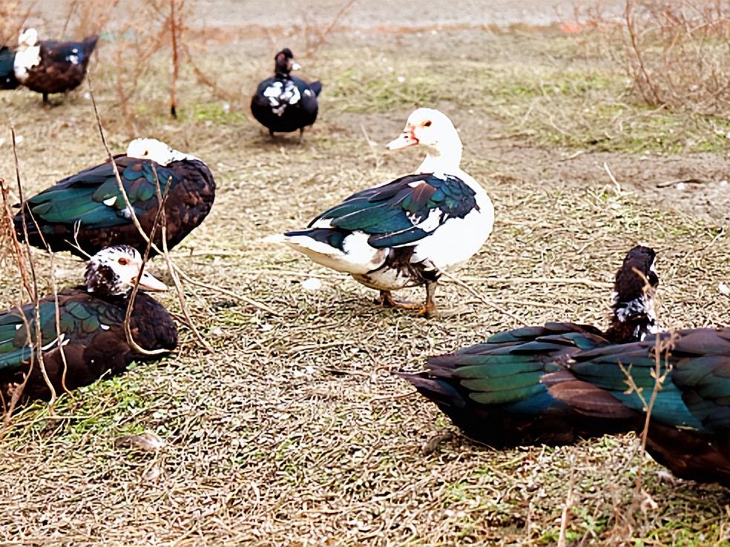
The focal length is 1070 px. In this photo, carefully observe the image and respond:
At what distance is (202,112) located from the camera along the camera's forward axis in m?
8.92

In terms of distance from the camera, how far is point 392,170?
739 centimetres

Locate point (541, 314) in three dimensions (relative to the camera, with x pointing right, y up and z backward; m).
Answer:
(0.80, -0.19, -4.83)

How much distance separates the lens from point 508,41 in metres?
11.0

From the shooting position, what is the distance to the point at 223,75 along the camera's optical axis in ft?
32.8

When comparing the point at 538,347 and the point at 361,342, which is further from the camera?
the point at 361,342

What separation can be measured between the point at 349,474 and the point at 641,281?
3.90 ft

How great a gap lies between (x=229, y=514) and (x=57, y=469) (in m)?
0.77

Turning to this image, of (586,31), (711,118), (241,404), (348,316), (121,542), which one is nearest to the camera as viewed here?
(121,542)

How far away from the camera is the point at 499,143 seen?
7.89m

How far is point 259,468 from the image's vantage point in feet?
12.1

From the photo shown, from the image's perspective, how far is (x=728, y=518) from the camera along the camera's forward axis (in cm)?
305

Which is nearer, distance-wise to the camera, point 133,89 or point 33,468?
point 33,468

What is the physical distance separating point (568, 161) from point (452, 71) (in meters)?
2.71

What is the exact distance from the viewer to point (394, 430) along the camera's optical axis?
3.84 metres

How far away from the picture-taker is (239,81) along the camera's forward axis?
9.64 meters

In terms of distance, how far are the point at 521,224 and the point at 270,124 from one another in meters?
2.57

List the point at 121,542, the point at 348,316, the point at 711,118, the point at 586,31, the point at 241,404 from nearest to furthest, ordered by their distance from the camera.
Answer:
the point at 121,542
the point at 241,404
the point at 348,316
the point at 711,118
the point at 586,31

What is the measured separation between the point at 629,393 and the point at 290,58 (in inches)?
224

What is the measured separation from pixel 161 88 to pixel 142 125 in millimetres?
1244

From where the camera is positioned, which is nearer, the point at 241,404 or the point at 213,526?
the point at 213,526

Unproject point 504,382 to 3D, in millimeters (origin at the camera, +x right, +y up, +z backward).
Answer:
(435, -339, -3332)

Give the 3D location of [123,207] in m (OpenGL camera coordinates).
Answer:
(-1.17, 0.32, -5.15)
